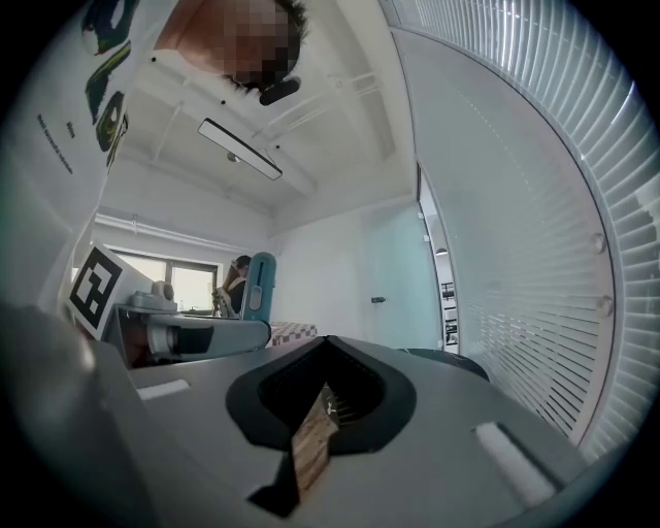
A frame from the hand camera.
**How far into the scene is the spot at x=298, y=136, counting from the camera?**
201cm or so.

**dist the spot at x=327, y=309 to the spot at x=274, y=305?**
118cm or so.

**Depth to the spot at x=340, y=299, please.**
I'd estimate 232cm.

**Tell me how far into the scene the spot at x=327, y=309 sits, measured from the camera.**
I'd estimate 240cm.

**Could you estimate how much farther the spot at x=274, y=305 is from the camera than the spot at x=475, y=255?**
Roughly 230cm farther from the camera.

**Measure the straight-line distance from the spot at x=475, y=255 to the spot at x=229, y=178.**
Just about 345cm.

**How far is the spot at x=209, y=275 from me, looking through this camera?**
It's about 249cm away.

